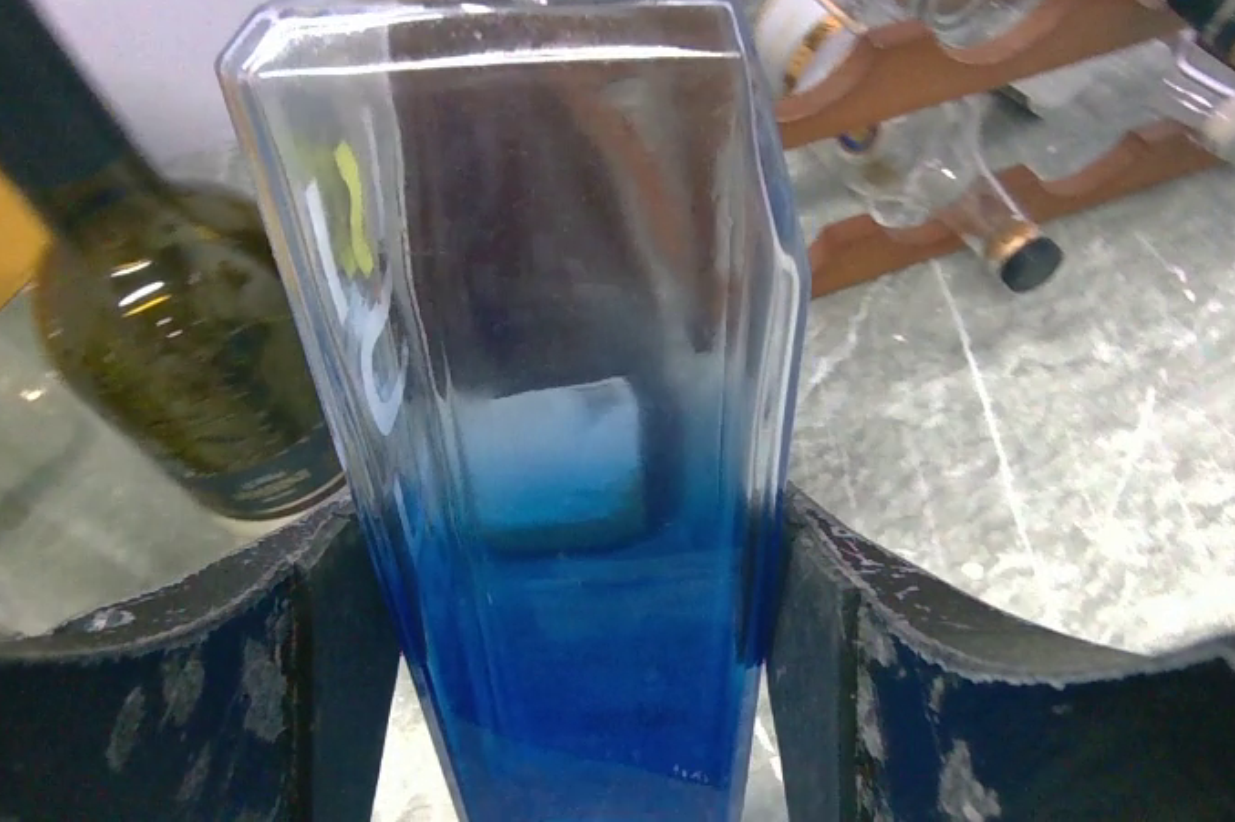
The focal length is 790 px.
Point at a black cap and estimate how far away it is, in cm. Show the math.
Position in the image: (1033, 261)
Edge pixels: (1009, 288), (1054, 243)
Apparent size = √((1054 - 1009)² + (288 - 243)²) = 64 px
Real size ≈ 2.9 cm
Distance from the camera = focal length × real size / apparent size = 790 × 2.9 / 64 = 35.8 cm
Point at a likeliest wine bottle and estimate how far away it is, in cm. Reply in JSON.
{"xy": [163, 307], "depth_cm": 19.5}
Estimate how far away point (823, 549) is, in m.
0.101
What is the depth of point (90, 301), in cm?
19.1
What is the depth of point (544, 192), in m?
0.074
